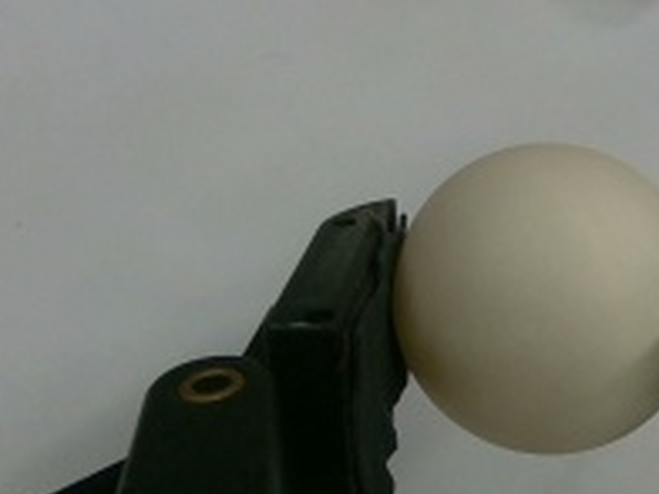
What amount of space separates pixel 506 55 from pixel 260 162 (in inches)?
3.56

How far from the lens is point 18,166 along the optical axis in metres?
0.223

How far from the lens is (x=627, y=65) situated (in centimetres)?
23.8

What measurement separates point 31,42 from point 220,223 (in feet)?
0.291

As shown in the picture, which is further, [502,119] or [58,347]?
[502,119]

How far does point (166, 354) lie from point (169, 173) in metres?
0.055

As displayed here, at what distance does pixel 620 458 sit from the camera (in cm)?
17.6

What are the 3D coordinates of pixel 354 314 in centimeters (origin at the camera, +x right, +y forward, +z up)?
(0.3, 8.2, -0.7)

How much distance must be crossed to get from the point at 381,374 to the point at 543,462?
0.348 feet

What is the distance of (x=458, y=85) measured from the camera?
23.5 centimetres

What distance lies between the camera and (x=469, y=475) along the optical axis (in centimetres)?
17.6

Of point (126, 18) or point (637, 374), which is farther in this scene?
point (126, 18)

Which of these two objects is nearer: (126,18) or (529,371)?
(529,371)

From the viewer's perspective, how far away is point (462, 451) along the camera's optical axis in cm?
17.9

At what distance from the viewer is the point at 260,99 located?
233 millimetres

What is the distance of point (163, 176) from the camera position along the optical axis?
0.220m

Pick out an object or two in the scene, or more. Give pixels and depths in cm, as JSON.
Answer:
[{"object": "cream ball", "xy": [546, 297], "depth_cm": 7.2}]

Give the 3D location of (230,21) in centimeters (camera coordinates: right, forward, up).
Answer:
(-3.1, 24.8, 7.4)
